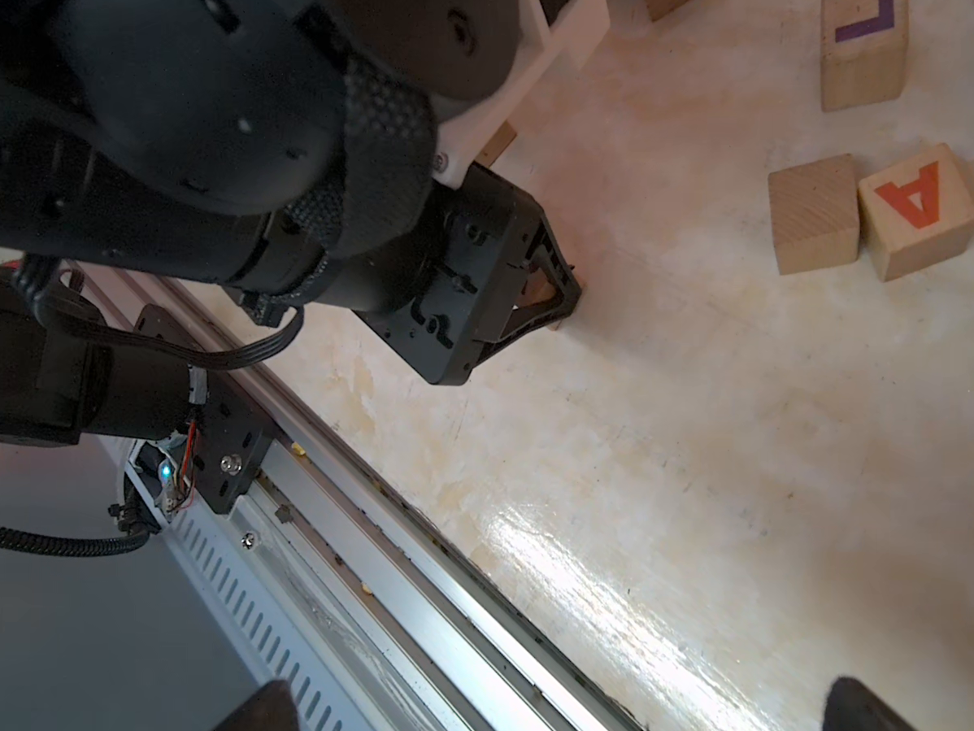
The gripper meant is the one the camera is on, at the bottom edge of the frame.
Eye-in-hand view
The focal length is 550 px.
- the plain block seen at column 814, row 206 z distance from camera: 8.1 inches.
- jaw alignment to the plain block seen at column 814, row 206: Right: 3.8 inches / up: 2.3 inches.
